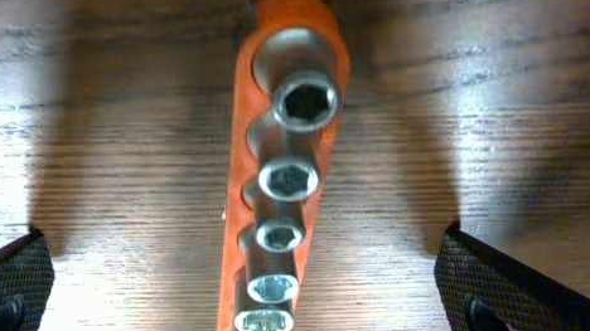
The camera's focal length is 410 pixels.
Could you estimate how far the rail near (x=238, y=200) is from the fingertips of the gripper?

2.8 cm

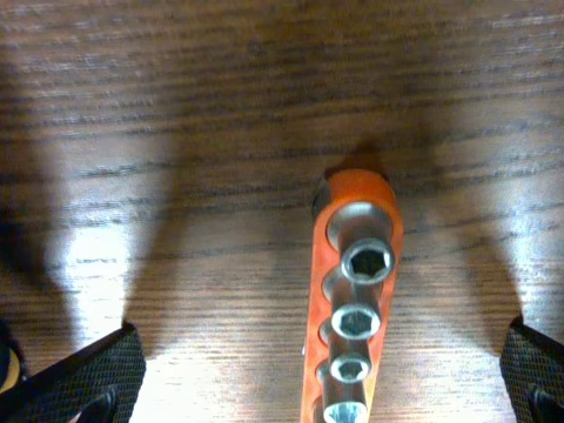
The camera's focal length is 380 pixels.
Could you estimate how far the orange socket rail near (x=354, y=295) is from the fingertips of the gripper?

3.7 cm

